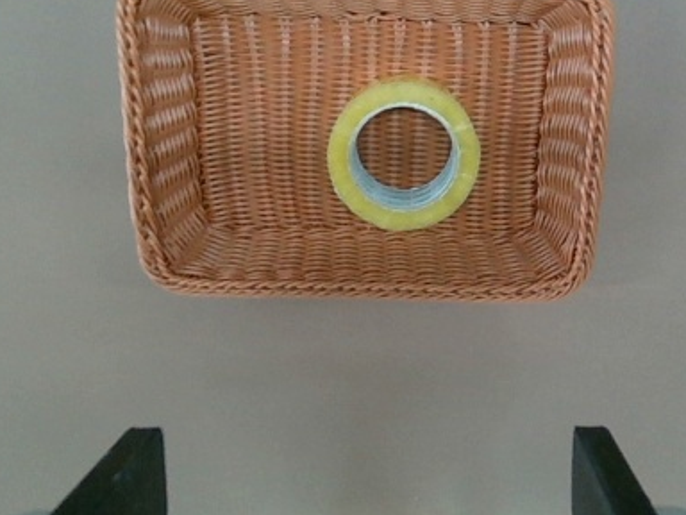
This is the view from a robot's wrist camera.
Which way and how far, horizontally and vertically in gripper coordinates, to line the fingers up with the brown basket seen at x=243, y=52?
left 4.8 inches; up 5.1 inches
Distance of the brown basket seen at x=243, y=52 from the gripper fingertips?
roughly 16.6 inches
